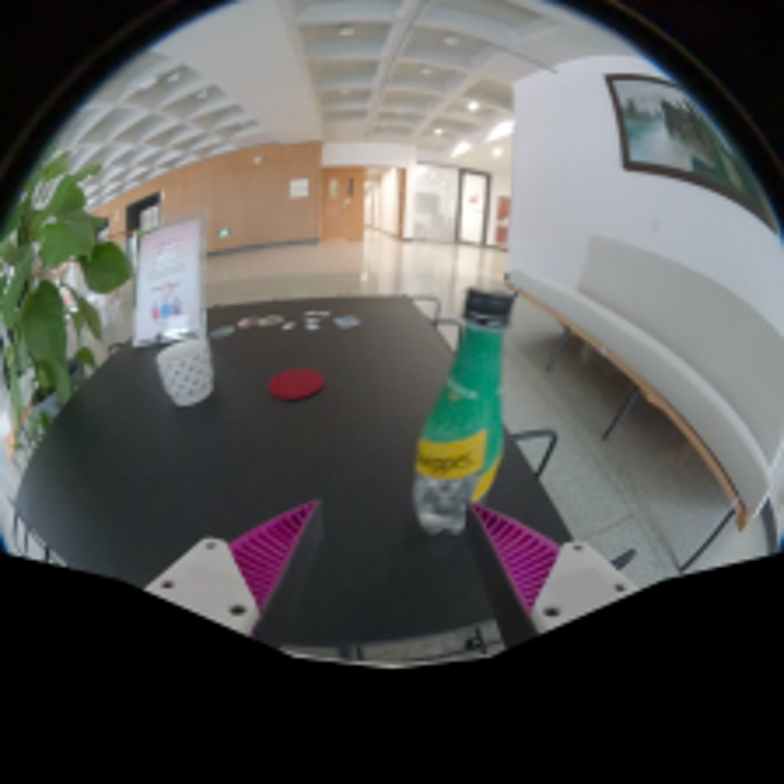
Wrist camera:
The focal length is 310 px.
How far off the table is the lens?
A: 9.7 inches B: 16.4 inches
A
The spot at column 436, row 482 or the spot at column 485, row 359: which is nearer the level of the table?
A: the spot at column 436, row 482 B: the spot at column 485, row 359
A
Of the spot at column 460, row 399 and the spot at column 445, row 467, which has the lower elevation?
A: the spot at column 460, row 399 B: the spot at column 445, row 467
B
